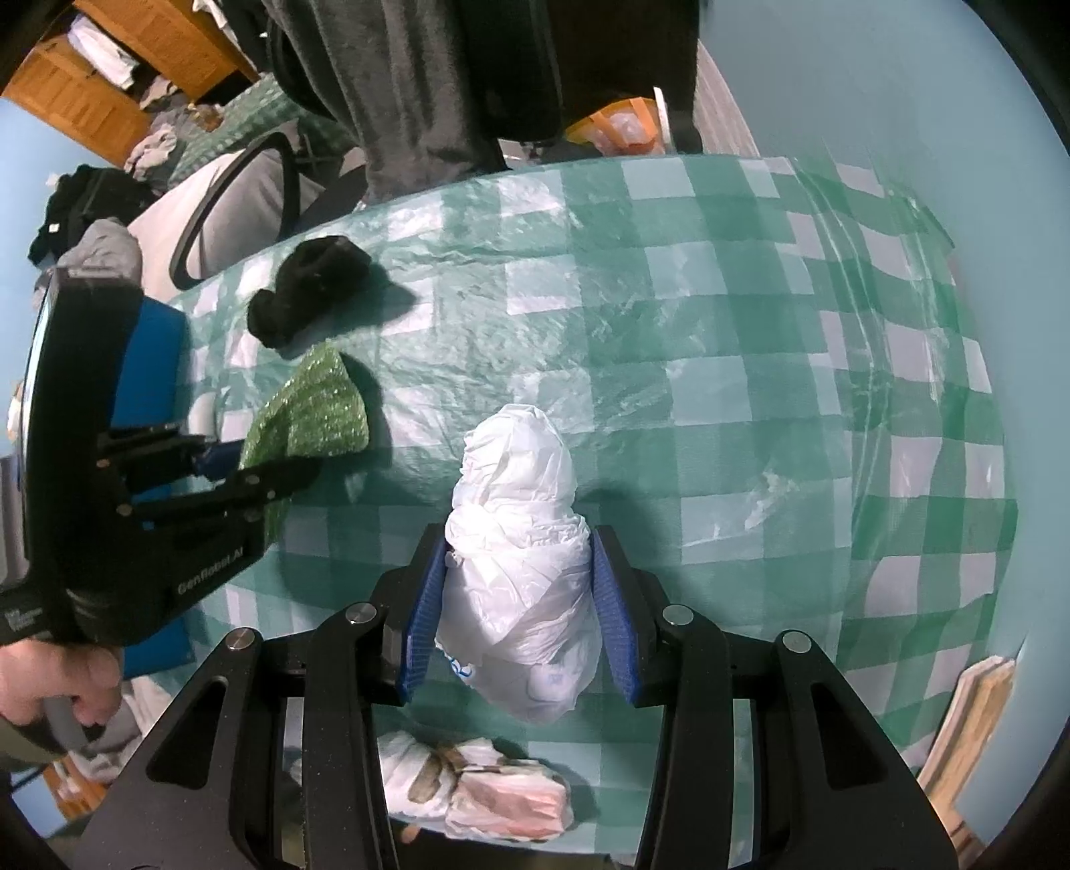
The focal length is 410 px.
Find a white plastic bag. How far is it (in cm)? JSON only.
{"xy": [518, 626], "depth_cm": 9.5}
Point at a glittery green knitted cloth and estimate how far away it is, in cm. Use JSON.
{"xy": [317, 415], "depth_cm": 18.2}
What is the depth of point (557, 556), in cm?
10.3
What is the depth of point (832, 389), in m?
0.146
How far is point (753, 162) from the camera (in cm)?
16.8
